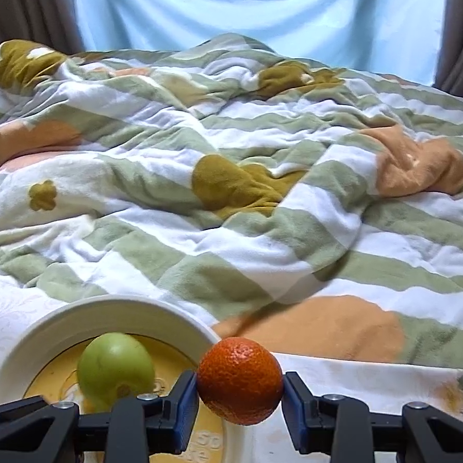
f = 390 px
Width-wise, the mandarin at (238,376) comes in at 0.031 meters.
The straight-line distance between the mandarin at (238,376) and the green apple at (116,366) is 0.123 meters.
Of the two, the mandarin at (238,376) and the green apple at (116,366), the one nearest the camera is the mandarin.
